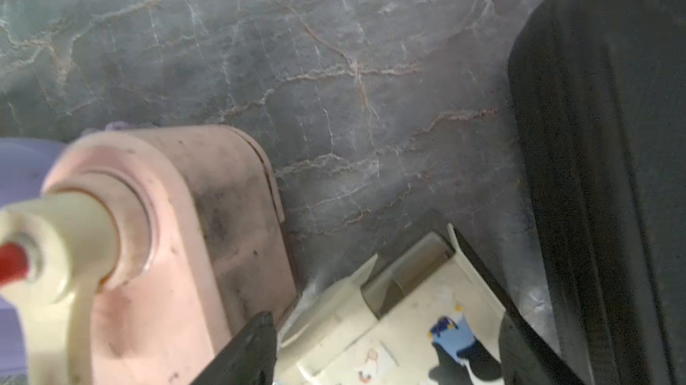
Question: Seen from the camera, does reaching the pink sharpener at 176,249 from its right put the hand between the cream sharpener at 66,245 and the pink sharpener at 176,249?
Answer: No

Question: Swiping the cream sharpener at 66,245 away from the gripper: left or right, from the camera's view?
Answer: Left

